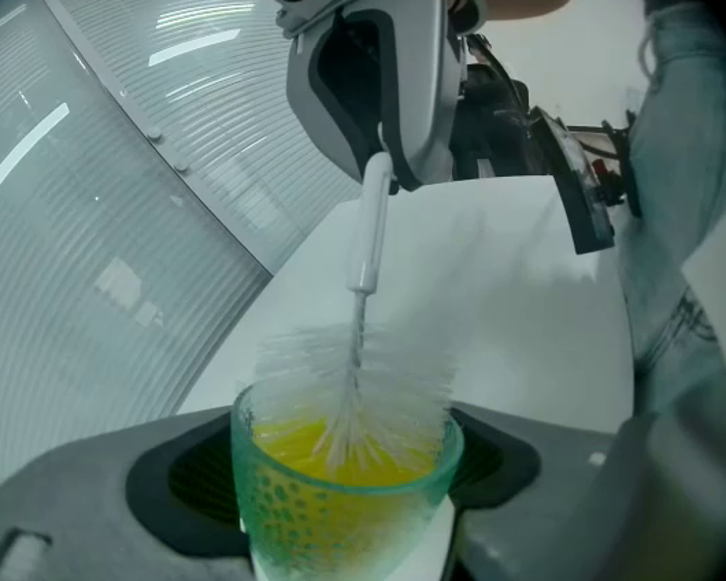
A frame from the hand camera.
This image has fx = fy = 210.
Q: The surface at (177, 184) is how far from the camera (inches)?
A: 12.9 inches.
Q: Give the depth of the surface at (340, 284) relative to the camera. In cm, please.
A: 34.8 centimetres.
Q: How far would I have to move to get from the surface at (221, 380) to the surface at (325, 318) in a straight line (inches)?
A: 9.4 inches.
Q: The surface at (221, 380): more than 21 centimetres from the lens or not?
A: Yes.
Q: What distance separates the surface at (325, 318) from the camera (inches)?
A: 12.1 inches.
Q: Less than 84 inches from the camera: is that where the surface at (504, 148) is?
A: Yes.
